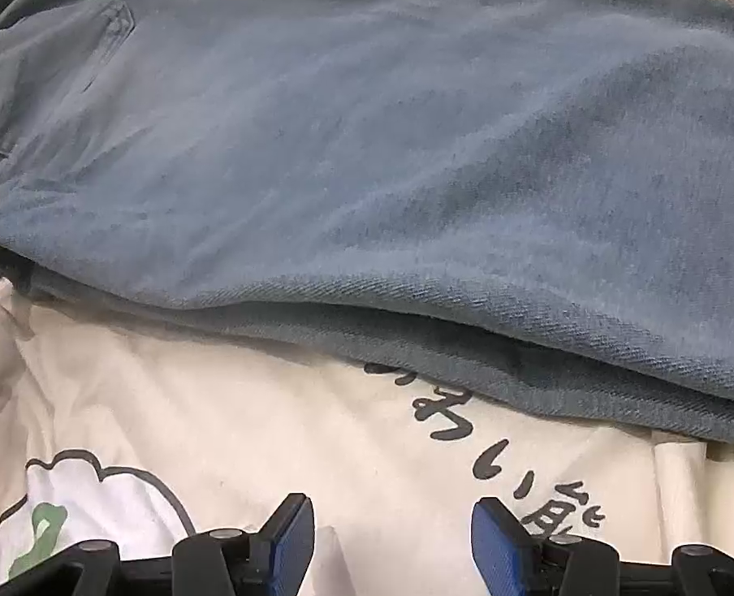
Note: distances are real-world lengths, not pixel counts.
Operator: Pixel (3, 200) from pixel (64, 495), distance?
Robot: about 23.1 cm
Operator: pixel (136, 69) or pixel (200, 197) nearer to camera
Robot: pixel (200, 197)
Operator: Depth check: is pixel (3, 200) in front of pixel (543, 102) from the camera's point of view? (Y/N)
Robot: N
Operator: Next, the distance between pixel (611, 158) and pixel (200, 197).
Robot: about 17.5 cm
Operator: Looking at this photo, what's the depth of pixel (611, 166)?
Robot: about 19.7 cm
